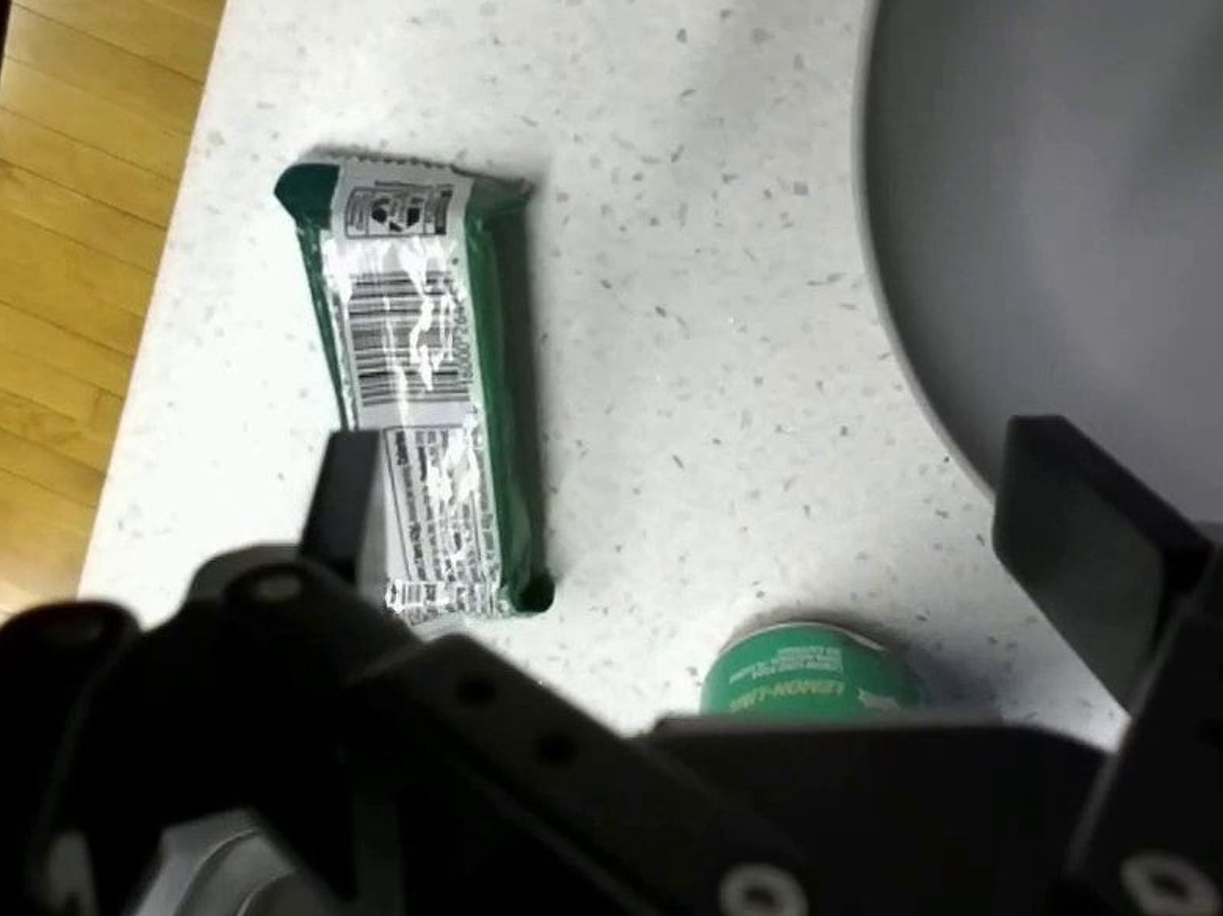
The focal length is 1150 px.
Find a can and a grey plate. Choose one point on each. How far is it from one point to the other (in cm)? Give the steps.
Can: at (804, 670), depth ~ 27.1 cm
Grey plate: at (1165, 80), depth ~ 22.2 cm
Difference in the image plane ~ 14.0 cm
Depth difference = 27.1 - 22.2 = 4.9 cm
Total distance = sqrt(difference in the image plane**2 + depth difference**2) = sqrt(14.0**2 + 4.9**2) = 14.8 cm
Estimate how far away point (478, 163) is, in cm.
25.8
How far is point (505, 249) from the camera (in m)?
0.27
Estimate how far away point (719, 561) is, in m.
0.29
